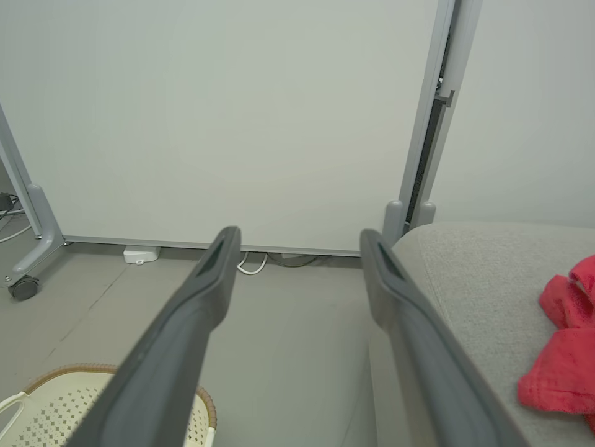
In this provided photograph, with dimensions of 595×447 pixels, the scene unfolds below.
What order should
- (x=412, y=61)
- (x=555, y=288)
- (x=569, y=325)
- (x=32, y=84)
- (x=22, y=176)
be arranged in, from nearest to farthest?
(x=569, y=325)
(x=555, y=288)
(x=412, y=61)
(x=32, y=84)
(x=22, y=176)

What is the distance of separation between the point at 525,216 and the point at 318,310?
0.58 meters

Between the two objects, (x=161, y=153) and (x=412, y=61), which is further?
(x=161, y=153)

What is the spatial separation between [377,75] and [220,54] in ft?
1.05

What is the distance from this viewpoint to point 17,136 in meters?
0.73

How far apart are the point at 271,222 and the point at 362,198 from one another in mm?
248

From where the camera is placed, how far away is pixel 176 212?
0.81 m

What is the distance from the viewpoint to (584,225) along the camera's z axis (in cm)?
74.4

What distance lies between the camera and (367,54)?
0.58 metres

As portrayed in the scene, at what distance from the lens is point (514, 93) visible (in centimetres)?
59.6

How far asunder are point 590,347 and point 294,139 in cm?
59.7

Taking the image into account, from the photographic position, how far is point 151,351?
0.205 feet

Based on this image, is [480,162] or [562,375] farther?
[480,162]

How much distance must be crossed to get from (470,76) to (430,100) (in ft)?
0.28

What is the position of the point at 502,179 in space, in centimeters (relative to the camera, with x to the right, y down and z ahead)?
(48.7, -10.5, 69.8)

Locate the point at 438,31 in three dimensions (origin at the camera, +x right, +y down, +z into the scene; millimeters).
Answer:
(268, -364, 555)

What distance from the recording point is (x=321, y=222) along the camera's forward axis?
80.1 centimetres

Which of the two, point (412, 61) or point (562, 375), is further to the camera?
point (412, 61)

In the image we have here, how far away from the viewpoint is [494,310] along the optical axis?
0.30 m

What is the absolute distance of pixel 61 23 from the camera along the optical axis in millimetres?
588

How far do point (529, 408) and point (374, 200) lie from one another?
57.1cm

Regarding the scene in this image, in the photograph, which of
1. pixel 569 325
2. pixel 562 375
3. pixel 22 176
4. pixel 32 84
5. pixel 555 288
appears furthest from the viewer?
pixel 22 176

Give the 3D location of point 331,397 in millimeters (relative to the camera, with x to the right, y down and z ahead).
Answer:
(65, 334, 579)
